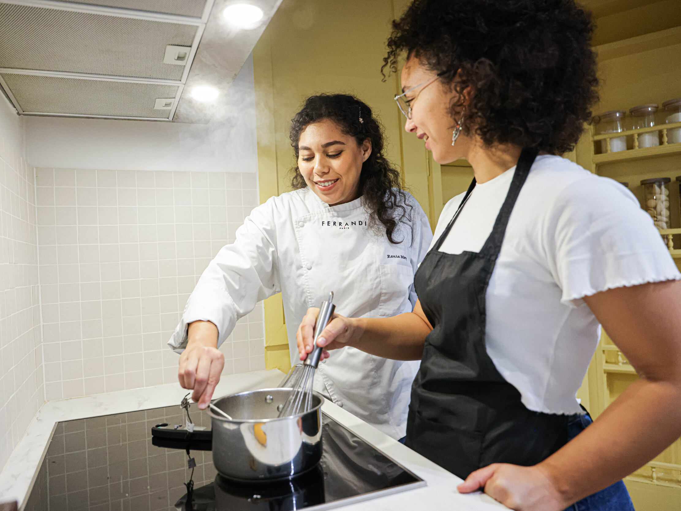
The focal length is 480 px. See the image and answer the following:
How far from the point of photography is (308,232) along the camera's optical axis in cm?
145

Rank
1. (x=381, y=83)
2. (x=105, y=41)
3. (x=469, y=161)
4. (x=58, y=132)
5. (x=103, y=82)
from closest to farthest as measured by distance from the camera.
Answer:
(x=469, y=161) → (x=105, y=41) → (x=103, y=82) → (x=58, y=132) → (x=381, y=83)

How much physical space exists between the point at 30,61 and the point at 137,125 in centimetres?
69

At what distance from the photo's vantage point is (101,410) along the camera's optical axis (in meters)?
1.54

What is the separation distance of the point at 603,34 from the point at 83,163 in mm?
2497

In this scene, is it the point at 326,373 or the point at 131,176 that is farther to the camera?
the point at 131,176

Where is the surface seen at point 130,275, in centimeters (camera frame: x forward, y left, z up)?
(185, 83, -8)

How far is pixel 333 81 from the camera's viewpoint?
2.19 metres

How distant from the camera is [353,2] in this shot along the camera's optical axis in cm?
225

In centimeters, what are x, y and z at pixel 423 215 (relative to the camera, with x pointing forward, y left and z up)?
(156, -27, 13)

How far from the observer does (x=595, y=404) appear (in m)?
2.38

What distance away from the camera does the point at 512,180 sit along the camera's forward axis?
2.52 ft

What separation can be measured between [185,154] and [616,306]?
1.72 meters

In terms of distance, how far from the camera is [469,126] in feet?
2.66

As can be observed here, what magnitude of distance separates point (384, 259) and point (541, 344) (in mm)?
738

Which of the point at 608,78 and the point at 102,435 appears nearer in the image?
the point at 102,435

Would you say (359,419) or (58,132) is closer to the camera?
(359,419)

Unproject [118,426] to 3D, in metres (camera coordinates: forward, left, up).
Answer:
(1.31, 0.62, -0.48)

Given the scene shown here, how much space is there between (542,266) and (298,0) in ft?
6.31

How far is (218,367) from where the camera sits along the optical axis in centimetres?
90

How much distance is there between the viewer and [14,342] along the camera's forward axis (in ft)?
4.27

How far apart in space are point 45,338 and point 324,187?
47.2 inches

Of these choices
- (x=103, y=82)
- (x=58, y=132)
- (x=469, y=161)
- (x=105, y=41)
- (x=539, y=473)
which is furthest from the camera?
(x=58, y=132)
